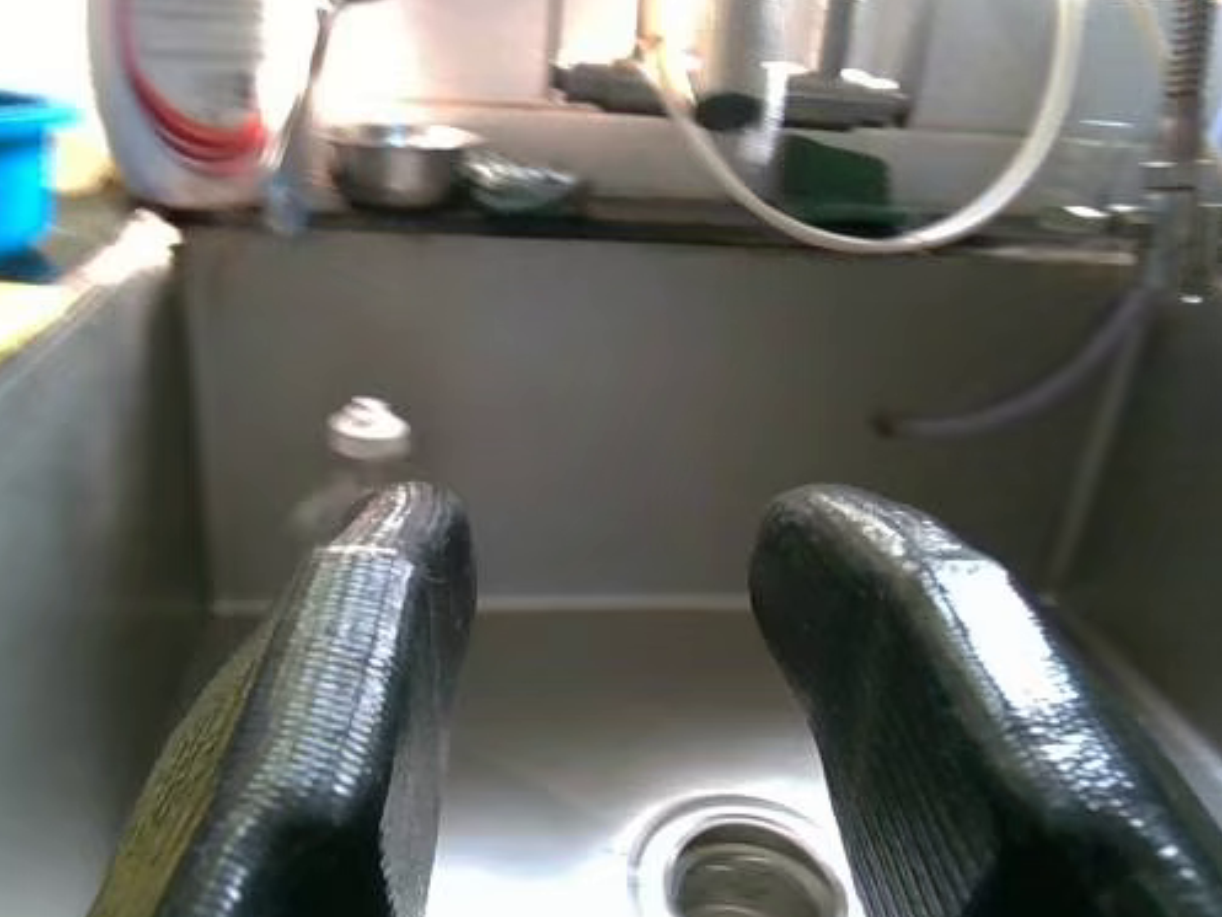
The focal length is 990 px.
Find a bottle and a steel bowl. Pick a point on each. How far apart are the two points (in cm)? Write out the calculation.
Bottle: at (200, 33), depth ~ 43.6 cm
Steel bowl: at (387, 165), depth ~ 47.7 cm
Offset across the image ~ 9.0 cm
Depth offset = 47.7 - 43.6 = 4.1 cm
Total distance = sqrt(offset across the image**2 + depth offset**2) = sqrt(9.0**2 + 4.1**2) = 9.9 cm
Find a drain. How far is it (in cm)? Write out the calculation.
Position in the image: (731, 873)
Opposite edges: (632, 876), (826, 869)
Apparent span = sqrt((826 - 632)**2 + (876 - 869)**2) = 194 px
Actual span ~ 8.8 cm
Depth = focal length * actual span / apparent span = 990 * 8.8 / 194 = 44.9 cm
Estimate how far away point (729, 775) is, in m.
0.488
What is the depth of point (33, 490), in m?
0.305
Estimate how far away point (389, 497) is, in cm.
9.3
